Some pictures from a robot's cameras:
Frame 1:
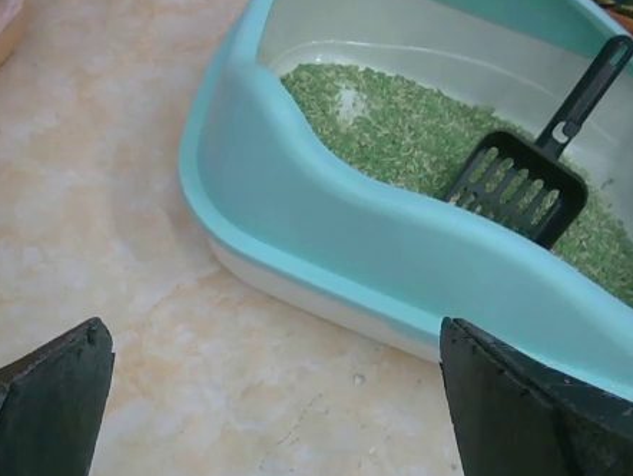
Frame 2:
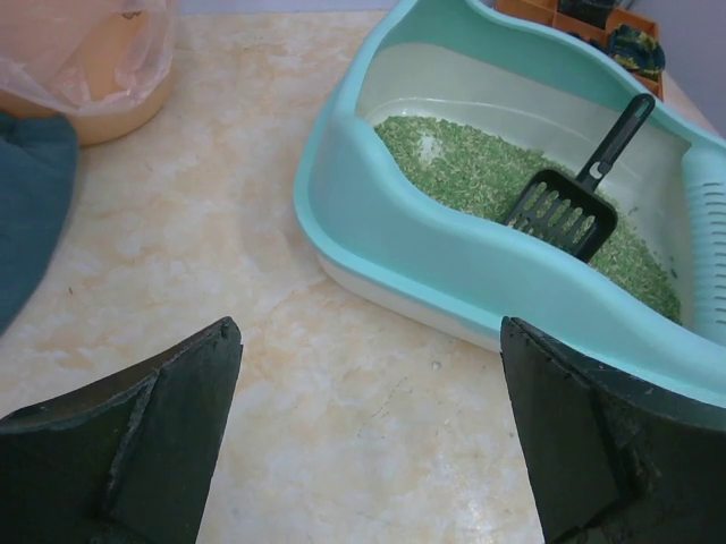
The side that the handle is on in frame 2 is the right.
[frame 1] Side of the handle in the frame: right.
